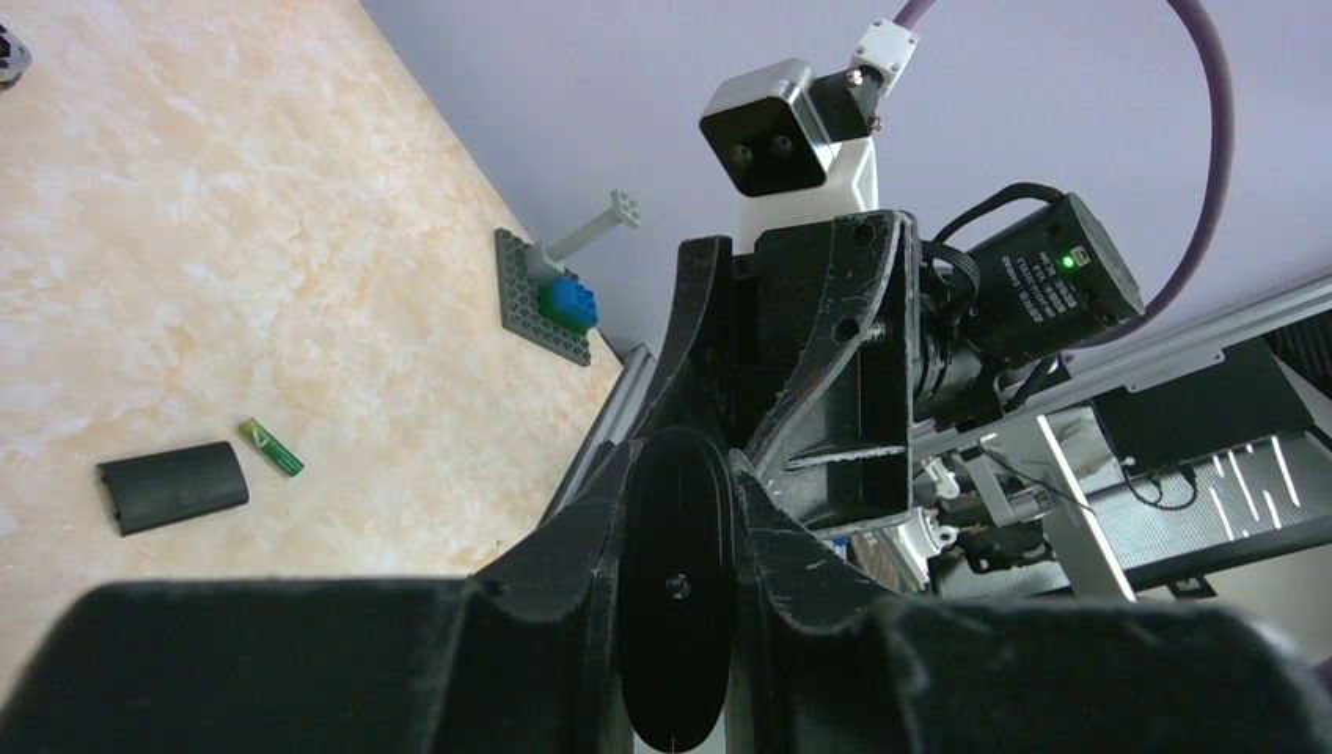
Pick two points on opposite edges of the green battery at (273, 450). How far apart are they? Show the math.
Actual size ≈ 4.4 cm
Endpoints: (244, 423), (299, 473)
Size in the image = √((299 − 244)² + (473 − 423)²) = 74 px
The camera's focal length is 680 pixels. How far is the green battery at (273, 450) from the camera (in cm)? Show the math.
Distance = focal length × actual size ÷ size in the image = 680 × 4.4 ÷ 74 = 40.4 cm
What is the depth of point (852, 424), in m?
0.22
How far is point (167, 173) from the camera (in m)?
0.44
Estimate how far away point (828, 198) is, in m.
0.25
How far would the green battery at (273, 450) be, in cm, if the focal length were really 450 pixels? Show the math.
Distance = focal length × actual size ÷ size in the image = 450 × 4.4 ÷ 74 = 26.8 cm
